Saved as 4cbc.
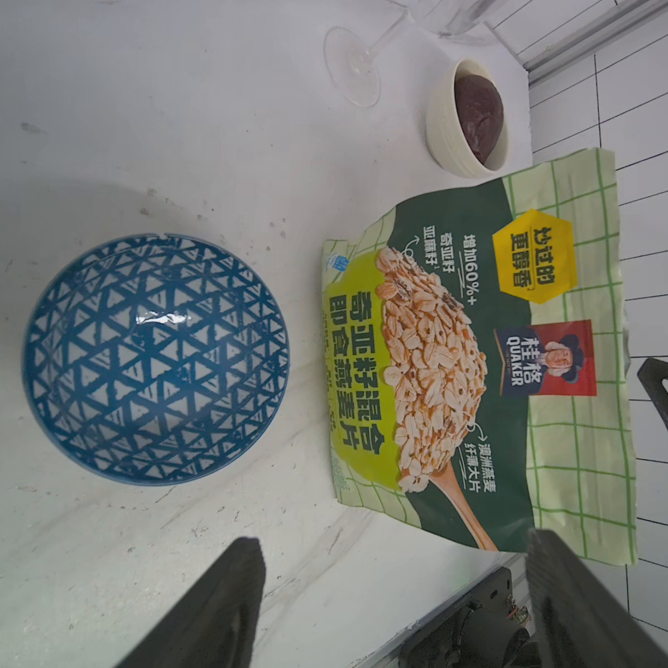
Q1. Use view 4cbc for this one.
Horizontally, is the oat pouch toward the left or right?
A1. right

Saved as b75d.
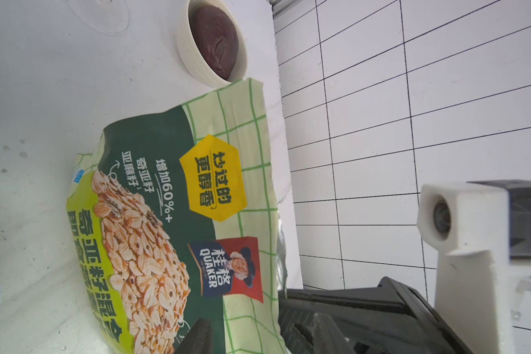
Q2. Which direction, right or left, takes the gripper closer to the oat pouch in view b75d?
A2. left

